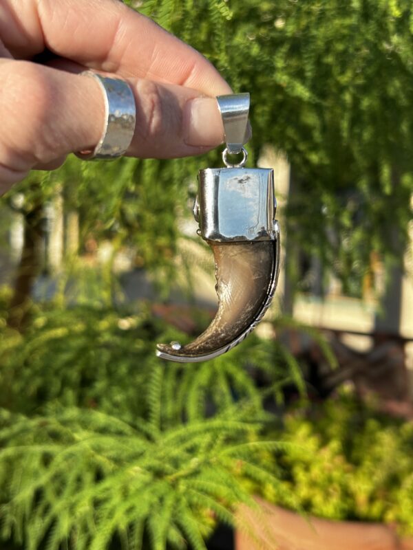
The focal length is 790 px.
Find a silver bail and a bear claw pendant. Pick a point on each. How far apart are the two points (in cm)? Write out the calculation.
Silver bail: at (234, 119), depth: about 21.4 cm
Bear claw pendant: at (235, 242), depth: about 21.7 cm
Difference across the image: about 3.3 cm
Depth difference = 21.7 - 21.4 = 0.3 cm
Distance = sqrt(difference across the image^2 + depth difference^2) = sqrt(3.3^2 + 0.3^2) = 3.3 cm
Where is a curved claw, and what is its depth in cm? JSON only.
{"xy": [233, 298], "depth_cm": 21.8}
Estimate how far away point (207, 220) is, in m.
0.216
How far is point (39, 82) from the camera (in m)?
0.200
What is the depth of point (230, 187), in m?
0.215
